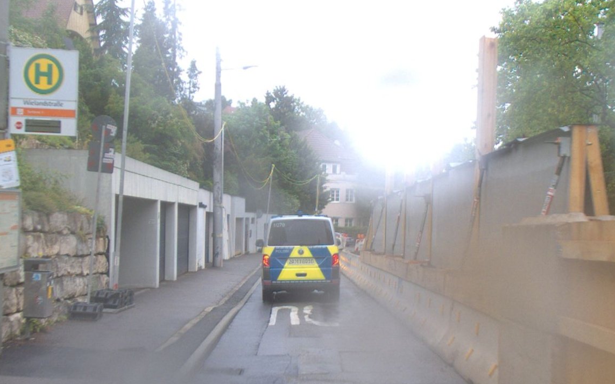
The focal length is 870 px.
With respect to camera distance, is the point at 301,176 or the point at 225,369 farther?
the point at 301,176

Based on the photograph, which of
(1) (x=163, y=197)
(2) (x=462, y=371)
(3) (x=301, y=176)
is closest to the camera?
(2) (x=462, y=371)

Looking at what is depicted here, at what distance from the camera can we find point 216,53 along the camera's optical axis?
3773 centimetres

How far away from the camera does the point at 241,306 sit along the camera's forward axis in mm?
17412

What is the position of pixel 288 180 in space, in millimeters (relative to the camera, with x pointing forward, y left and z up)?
(71940, 1583, 898)

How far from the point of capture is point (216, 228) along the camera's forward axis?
37.5m

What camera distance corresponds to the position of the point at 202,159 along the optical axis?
58.3 meters

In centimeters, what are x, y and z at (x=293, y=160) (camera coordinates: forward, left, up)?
(7267, 118, 251)

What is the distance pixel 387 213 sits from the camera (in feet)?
79.5

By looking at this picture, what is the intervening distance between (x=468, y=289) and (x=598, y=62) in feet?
71.3

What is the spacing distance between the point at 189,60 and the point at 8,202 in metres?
52.5

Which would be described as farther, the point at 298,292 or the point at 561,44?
the point at 561,44

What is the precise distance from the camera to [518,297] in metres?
7.47

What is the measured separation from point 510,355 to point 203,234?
1048 inches

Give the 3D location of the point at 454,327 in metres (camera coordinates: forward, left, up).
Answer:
(11.18, -1.91, -1.67)

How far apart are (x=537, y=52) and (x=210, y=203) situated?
50.4ft

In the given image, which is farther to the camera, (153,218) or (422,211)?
(153,218)

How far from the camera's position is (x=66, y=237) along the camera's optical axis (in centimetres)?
1412

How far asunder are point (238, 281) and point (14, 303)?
14.8 meters

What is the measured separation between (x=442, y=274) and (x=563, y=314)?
6.13 m

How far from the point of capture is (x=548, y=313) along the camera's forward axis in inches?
258

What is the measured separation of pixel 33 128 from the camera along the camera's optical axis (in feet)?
31.7

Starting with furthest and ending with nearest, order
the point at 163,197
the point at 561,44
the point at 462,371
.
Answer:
the point at 561,44, the point at 163,197, the point at 462,371
